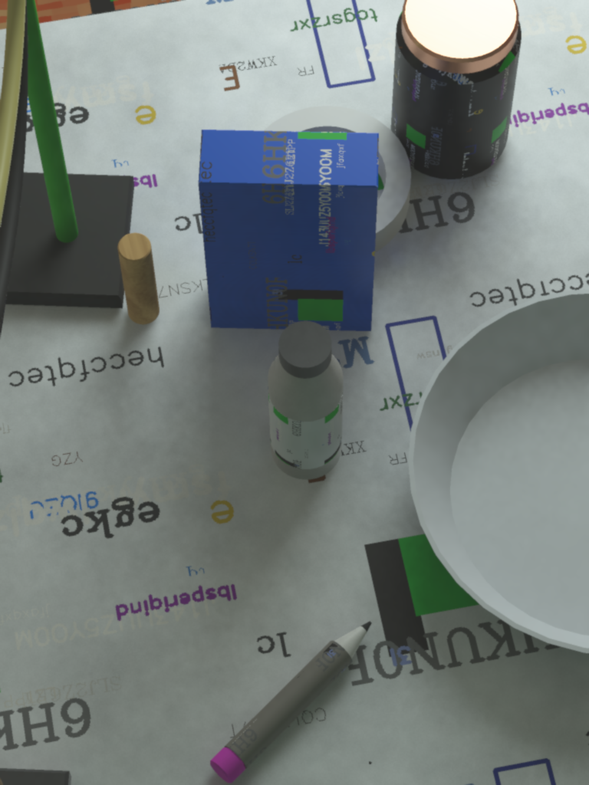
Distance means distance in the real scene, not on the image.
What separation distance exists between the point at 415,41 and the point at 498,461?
26.1 centimetres

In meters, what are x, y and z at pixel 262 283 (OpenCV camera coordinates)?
(-0.019, -0.067, 1.308)

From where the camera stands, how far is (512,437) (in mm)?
1318

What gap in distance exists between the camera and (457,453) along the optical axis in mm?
1313

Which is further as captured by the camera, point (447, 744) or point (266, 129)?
point (266, 129)

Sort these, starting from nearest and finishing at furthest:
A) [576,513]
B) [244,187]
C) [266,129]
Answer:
[244,187]
[576,513]
[266,129]

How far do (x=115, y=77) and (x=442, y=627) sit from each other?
0.449 meters

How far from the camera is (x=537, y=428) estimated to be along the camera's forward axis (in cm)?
132.1

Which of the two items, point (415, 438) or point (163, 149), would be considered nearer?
point (415, 438)

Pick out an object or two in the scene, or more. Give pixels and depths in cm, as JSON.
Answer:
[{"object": "bottle", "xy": [305, 402], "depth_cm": 122.4}, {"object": "box", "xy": [289, 227], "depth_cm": 125.0}]

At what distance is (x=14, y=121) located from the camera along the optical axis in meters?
1.127

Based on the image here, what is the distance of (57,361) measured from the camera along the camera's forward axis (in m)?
1.350

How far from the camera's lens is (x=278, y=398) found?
1.231 m

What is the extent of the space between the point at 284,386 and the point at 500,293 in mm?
211

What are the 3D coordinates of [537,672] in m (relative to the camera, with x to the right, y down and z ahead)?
(0.142, 0.164, 1.252)

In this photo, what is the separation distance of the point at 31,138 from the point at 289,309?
228 millimetres

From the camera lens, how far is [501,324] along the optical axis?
1.313 metres

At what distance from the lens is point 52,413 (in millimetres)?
1333
